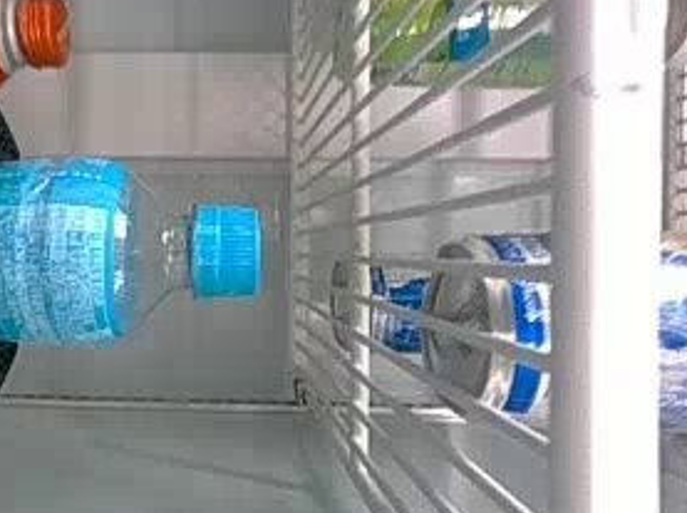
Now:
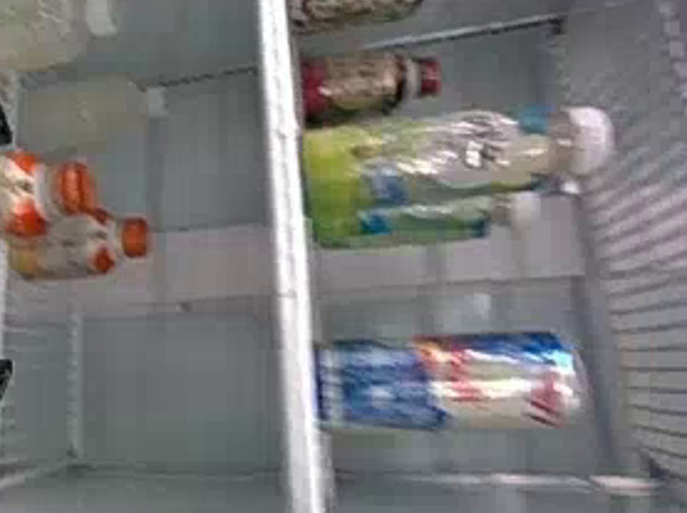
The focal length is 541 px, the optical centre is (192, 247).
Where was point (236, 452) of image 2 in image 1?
[174, 372]
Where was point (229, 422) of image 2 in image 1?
[166, 332]
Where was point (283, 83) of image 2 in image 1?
out of view
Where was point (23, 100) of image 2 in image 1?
out of view
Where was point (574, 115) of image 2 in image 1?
out of view
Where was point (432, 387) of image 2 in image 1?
out of view
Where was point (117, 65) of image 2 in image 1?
out of view
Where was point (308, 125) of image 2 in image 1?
out of view
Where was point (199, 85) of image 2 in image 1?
out of view
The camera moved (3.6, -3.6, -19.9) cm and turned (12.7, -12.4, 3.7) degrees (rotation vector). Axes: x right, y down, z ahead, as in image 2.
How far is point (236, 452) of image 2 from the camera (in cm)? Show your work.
In image 1: (174, 372)
Lens distortion: small
With the camera's turn undone = (174, 372) rotated by (-12.7, 12.4, -3.7) degrees = (309, 509)
Parallax in x = 309 - 236 = 73 px
Pixels from centre = 309 - 192 = 117 px
Depth = (focal length × move right - pixels from centre × move ahead) / parallax = (541 × 3.6 - 117 × (-19.9)) / 73 = (1947.6 - (-2328.3)) / 73 = 4275.9 / 73 = 58.6 cm
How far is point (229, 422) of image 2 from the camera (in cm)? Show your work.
In image 1: (166, 332)
Lens distortion: small
With the camera's turn undone = (166, 332) rotated by (-12.7, 12.4, -3.7) degrees = (297, 462)
Parallax in x = 297 - 229 = 68 px
Pixels from centre = 297 - 192 = 105 px
Depth = (focal length × move right - pixels from centre × move ahead) / parallax = (541 × 3.6 - 105 × (-19.9)) / 68 = (1947.6 - (-2089.5)) / 68 = 4037.1 / 68 = 59.4 cm
